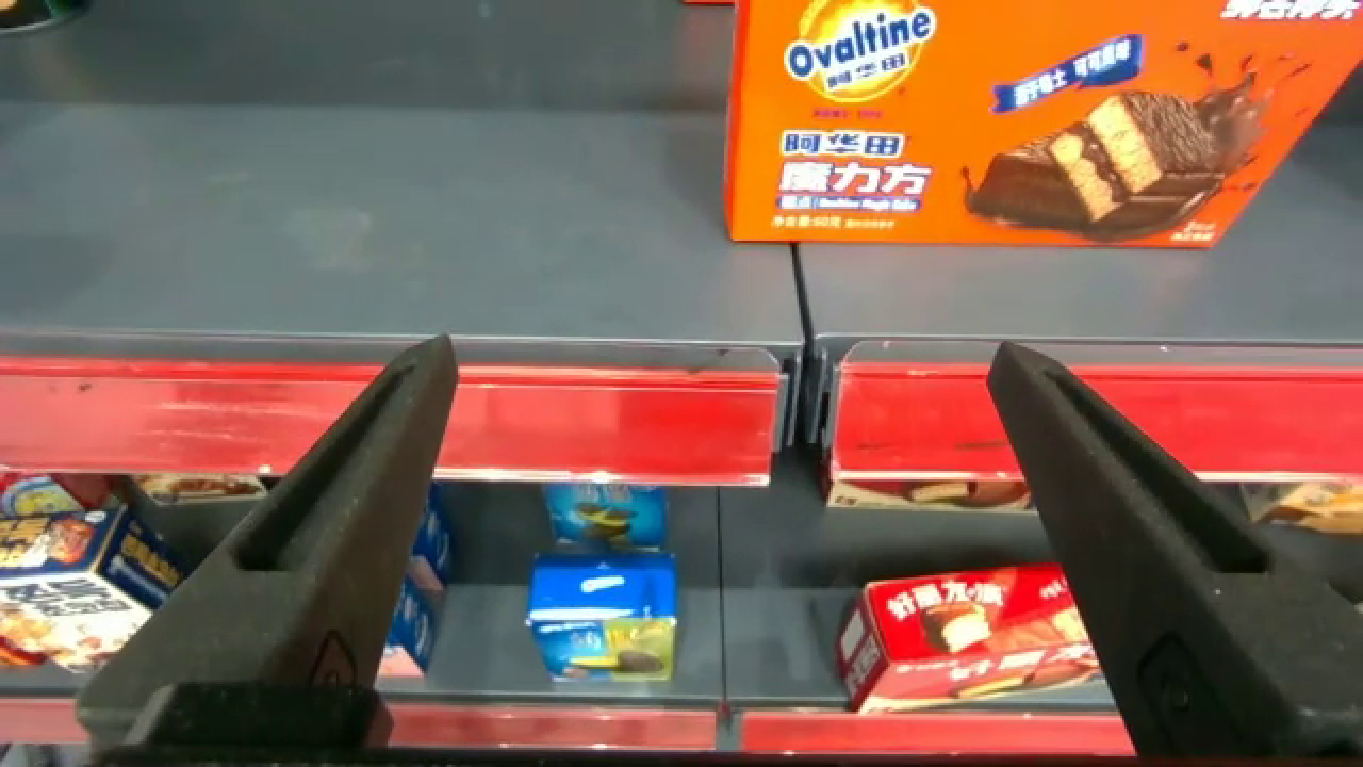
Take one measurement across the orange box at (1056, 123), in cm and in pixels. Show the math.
True span ≈ 16.4 cm
Endpoints: (729, 123), (1308, 123)
Span in the image = 1308 - 729 = 579 px
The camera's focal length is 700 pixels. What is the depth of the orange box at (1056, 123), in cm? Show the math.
Depth = focal length · true span / span in the image = 700 · 16.4 / 579 = 19.8 cm
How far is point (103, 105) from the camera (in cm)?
29.7
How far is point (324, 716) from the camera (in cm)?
6.0
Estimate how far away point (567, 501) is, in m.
0.54
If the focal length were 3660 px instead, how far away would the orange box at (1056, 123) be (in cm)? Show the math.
Depth = focal length · true span / span in the image = 3660 · 16.4 / 579 = 103.7 cm
